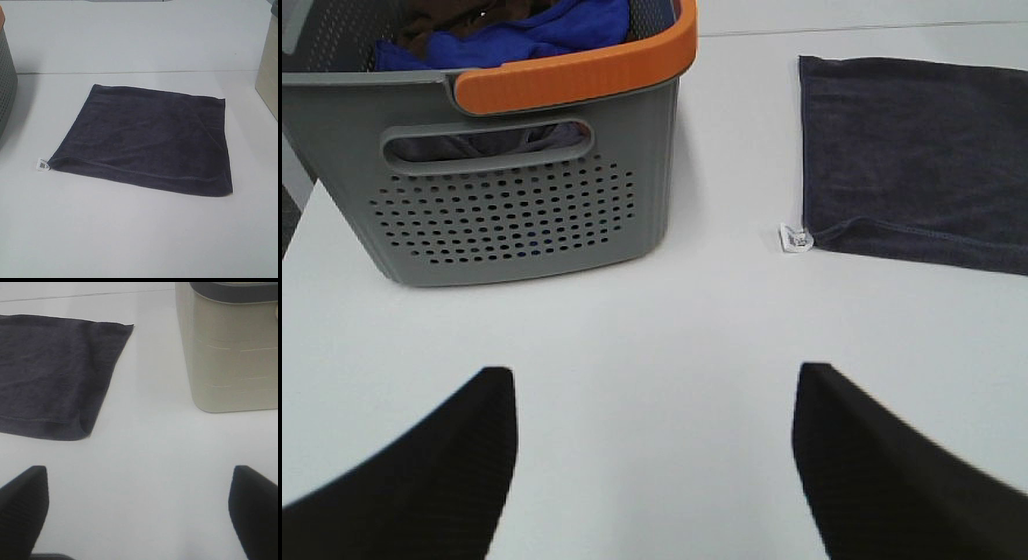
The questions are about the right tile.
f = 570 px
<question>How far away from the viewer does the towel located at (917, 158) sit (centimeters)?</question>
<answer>54.7 centimeters</answer>
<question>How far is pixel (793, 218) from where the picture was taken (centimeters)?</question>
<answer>49.6 centimeters</answer>
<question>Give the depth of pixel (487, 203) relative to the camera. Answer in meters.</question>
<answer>0.373 meters</answer>
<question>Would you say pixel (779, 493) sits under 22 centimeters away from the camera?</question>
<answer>No</answer>
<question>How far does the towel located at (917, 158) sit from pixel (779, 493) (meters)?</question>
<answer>0.355 meters</answer>
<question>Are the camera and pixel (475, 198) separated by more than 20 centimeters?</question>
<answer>Yes</answer>
